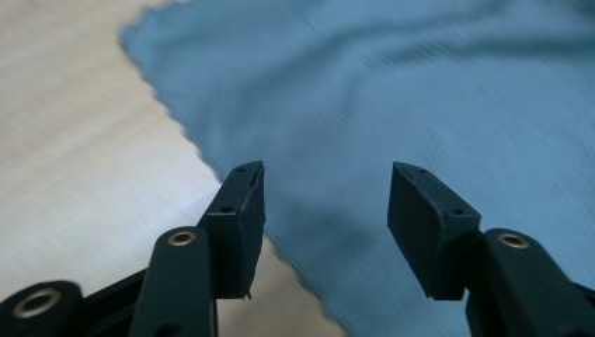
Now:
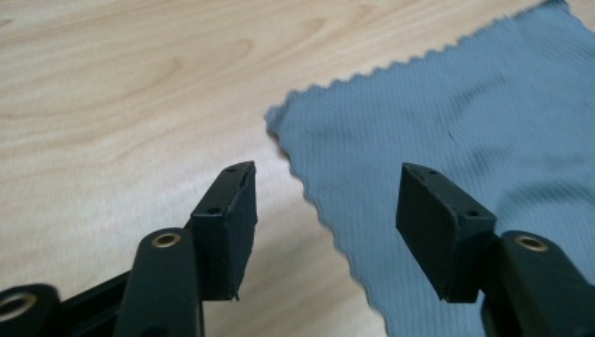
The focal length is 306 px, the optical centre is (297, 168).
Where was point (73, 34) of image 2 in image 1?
out of view
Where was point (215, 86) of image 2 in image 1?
[67, 16]
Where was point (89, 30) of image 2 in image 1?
out of view
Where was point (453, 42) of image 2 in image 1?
out of view
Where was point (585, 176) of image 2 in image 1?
[450, 33]
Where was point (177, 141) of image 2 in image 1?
[28, 69]
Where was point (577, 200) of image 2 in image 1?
[440, 56]
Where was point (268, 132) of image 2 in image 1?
[120, 47]
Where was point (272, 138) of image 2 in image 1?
[124, 51]
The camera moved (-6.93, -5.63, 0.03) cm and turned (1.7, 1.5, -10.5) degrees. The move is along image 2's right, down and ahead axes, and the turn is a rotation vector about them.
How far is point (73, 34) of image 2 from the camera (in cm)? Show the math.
Same point in image 1: out of view, so can't triangulate
Depth ≈ 16.9 cm
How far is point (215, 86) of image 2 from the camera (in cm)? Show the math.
Same point in image 1: (67, 16)
Lens distortion: small
Corrected for the turn = (67, 16) rotated by (-1.7, -1.5, 10.5) degrees = (89, -16)
Disparity in x = 89 - 215 = -126 px
Pixels from centre = 89 - 297 = -208 px
Depth = (focal length · move right - pixels from centre · move ahead) / disparity = (306 · (-6.93) - (-208) · 0.03) / (-126) = (-2120.58 - (-6.24)) / (-126) = -2114.34 / (-126) = 16.8 cm
